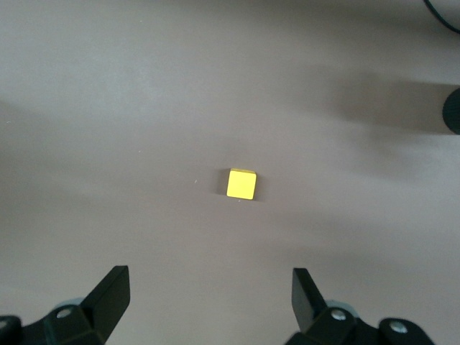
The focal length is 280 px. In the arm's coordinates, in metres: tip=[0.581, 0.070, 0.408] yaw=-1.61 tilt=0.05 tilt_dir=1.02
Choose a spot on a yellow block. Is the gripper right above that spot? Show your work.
Yellow block: at (241, 180)
Spot straight below the gripper: (232, 187)
Offset right in the image ≈ 0.019 m
Offset up in the image ≈ 0.013 m
Image right, in the arm's axes = (cos(yaw), sin(yaw)) = (cos(-1.61), sin(-1.61)) = (-0.039, -0.999)
Image up, in the arm's axes = (-sin(yaw), cos(yaw)) = (0.999, -0.039)
Move = offset right × image right + offset up × image up = 0.019 × (-0.039, -0.999) + 0.013 × (0.999, -0.039) = (0.012, -0.019) m
Goal = tip + move = (0.581, 0.070) + (0.012, -0.019) = (0.593, 0.051) m
Length of the move = √(0.012² + (-0.019)²) = 0.022 m
Lined up (within 0.02 m)? 0.022 ≥ 0.02, so no
